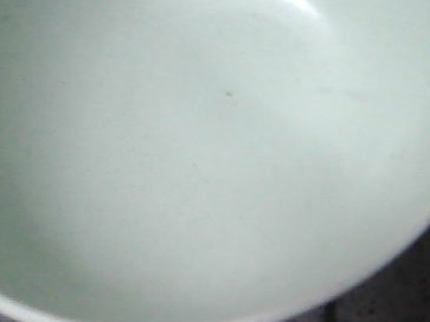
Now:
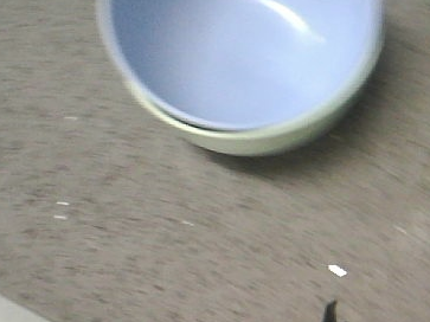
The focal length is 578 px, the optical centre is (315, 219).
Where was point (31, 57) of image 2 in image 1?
out of view
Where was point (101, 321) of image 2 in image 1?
out of view
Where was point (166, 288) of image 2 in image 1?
out of view
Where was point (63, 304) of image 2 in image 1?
out of view
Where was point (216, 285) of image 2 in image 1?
out of view
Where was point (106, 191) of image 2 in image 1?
out of view
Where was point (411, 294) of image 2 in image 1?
out of view
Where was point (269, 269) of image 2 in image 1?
out of view
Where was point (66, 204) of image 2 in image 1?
out of view
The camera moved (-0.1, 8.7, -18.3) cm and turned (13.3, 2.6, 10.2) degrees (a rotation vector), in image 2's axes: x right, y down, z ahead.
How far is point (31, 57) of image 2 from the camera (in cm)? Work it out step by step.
Same point in image 1: out of view, so can't triangulate
Estimated depth ≈ 36.9 cm
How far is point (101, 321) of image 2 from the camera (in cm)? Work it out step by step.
Same point in image 1: out of view, so can't triangulate
Estimated depth ≈ 29.5 cm
